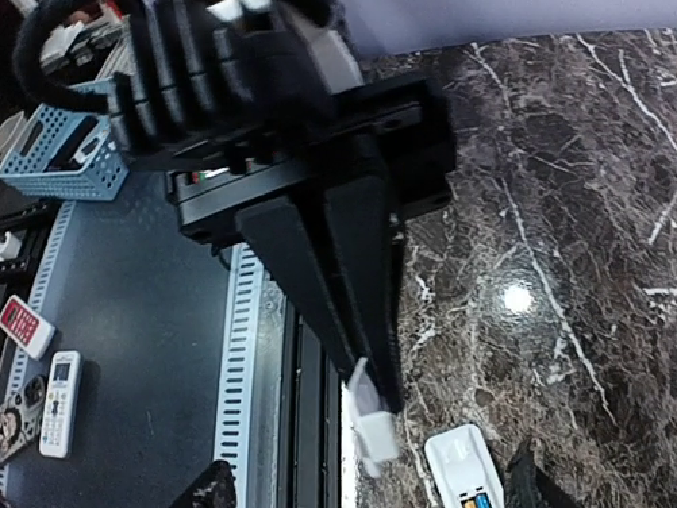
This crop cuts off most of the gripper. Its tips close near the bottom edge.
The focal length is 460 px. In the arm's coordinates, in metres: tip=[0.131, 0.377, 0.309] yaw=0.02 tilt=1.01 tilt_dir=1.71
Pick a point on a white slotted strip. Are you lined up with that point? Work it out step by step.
White slotted strip: pixel (235, 400)
Spot straight below the gripper: (440, 498)
Offset right in the picture ~ -0.194 m
Offset up in the picture ~ 0.093 m
Picture right, in the arm's axes = (cos(yaw), sin(yaw)) = (cos(0.02), sin(0.02)) = (1.000, 0.020)
Picture up, in the arm's axes = (-sin(yaw), cos(yaw)) = (-0.020, 1.000)
Move = offset right * picture right + offset up * picture up = -0.194 * (1.000, 0.020) + 0.093 * (-0.020, 1.000) = (-0.196, 0.089) m
Goal = tip + move = (0.131, 0.377) + (-0.196, 0.089) = (-0.065, 0.466) m
Distance to move = sqrt((-0.196)**2 + 0.089**2) = 0.215 m
Lined up (within 0.02 m)? 0.215 >= 0.02, so no
